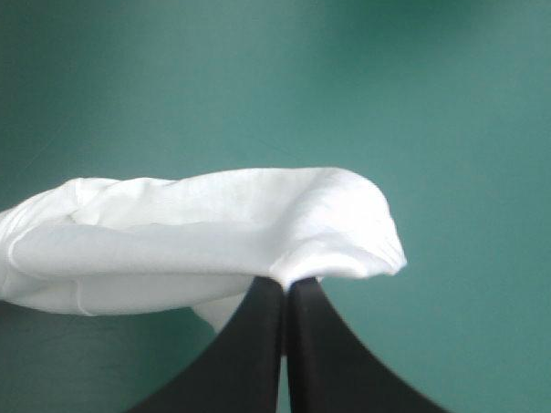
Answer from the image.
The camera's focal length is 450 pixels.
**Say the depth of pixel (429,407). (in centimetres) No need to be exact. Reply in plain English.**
Roughly 6 centimeters from the viewpoint.

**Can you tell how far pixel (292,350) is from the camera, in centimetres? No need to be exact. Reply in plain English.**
Approximately 10 centimeters.

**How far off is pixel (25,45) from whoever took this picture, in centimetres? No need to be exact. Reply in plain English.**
That's 31 centimeters.

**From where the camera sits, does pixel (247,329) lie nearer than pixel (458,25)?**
Yep

